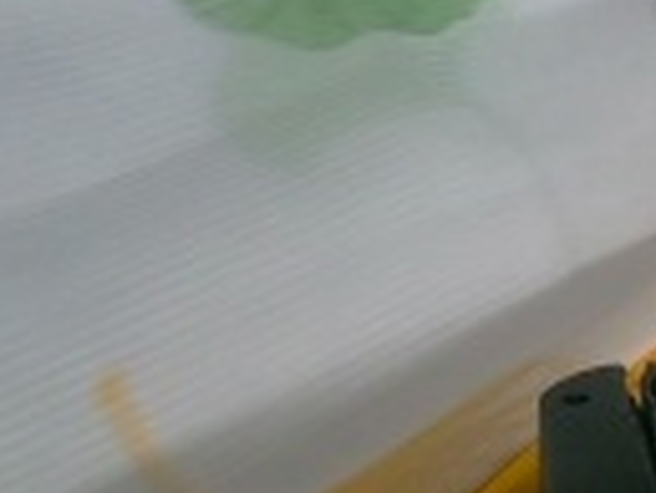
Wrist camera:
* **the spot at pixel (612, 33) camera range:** 18.2 cm
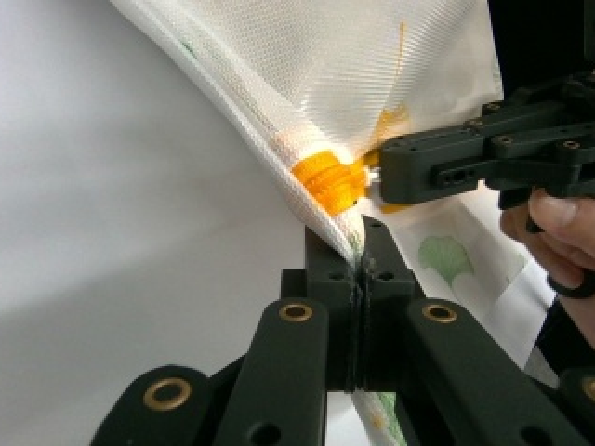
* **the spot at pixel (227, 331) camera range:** 13.9 cm
